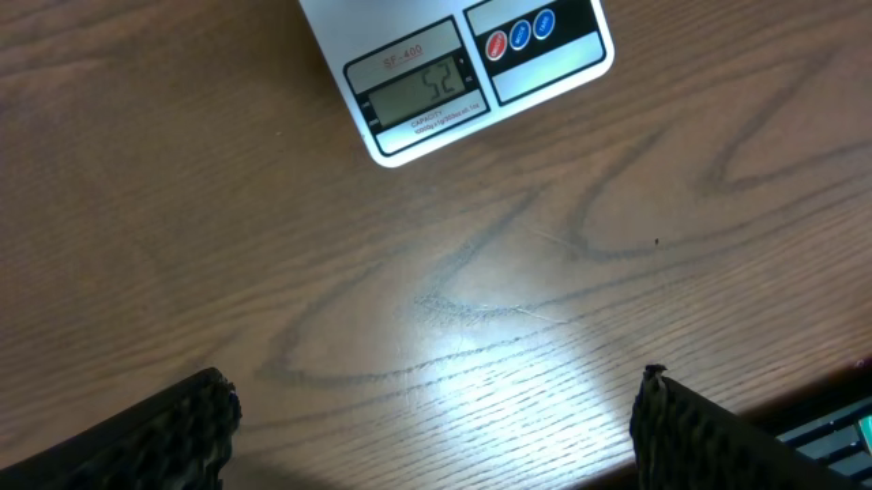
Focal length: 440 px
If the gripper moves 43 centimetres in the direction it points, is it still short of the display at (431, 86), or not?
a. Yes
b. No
b
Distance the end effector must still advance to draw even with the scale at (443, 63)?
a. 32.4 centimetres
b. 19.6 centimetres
b
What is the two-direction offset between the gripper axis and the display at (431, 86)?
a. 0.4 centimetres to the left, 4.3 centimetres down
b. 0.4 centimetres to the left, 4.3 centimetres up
b
